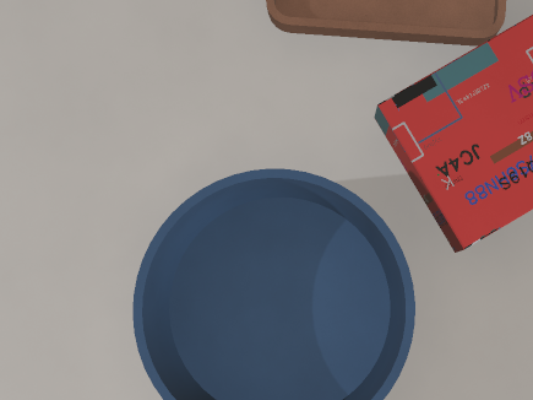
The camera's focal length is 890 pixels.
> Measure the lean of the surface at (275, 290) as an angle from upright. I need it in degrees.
90°
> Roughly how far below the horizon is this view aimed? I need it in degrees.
83°
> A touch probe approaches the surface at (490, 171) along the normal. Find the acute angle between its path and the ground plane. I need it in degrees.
90°
